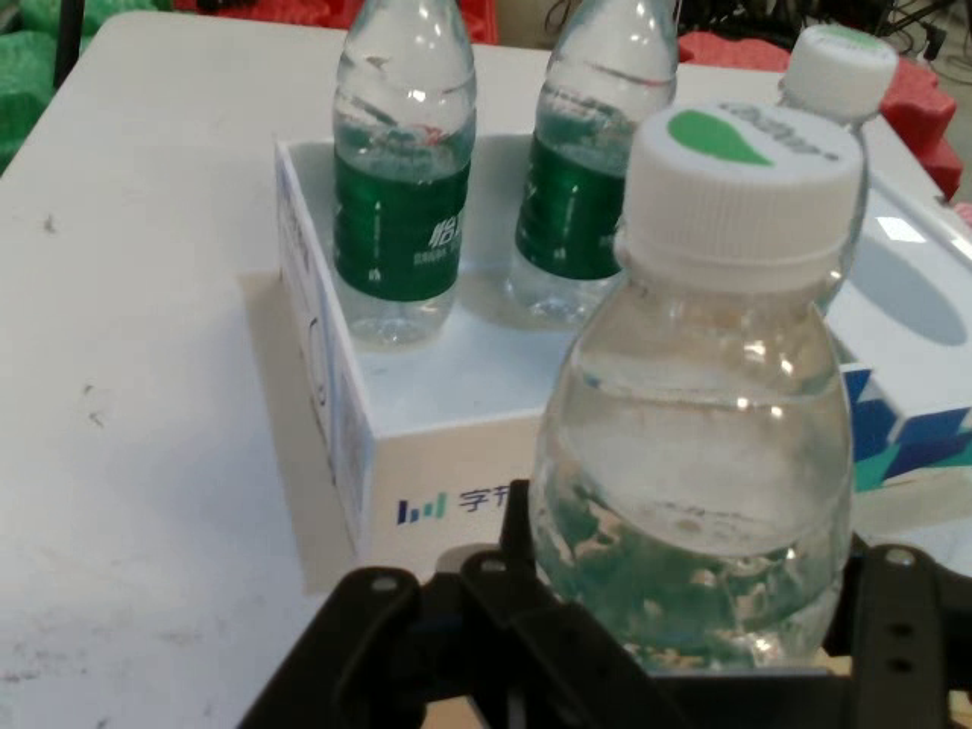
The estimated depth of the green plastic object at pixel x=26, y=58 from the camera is 0.745 m.
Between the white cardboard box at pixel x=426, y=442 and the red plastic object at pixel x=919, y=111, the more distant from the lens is the red plastic object.
